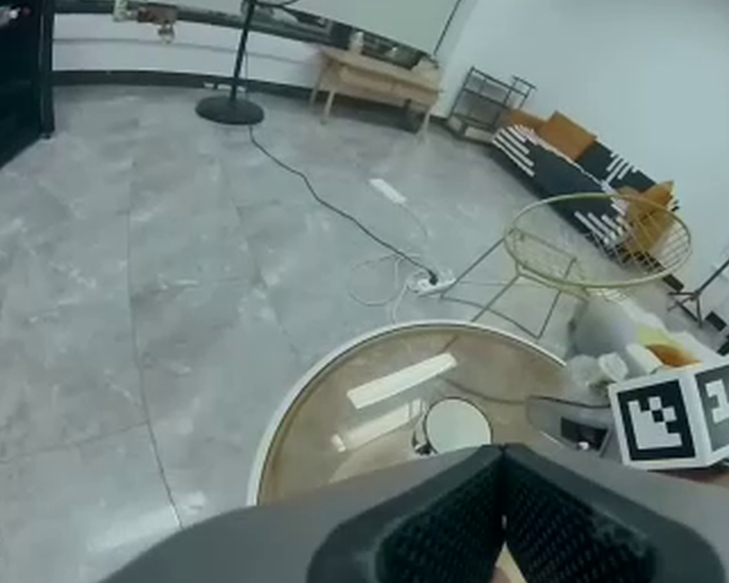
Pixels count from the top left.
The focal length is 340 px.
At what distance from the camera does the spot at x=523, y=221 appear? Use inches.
84.3 in
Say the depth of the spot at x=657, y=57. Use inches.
74.0 in
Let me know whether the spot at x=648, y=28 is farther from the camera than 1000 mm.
yes
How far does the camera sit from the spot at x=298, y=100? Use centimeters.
258.8 cm
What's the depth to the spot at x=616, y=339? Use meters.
0.944 m
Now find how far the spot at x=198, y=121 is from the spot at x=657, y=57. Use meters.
3.550 m
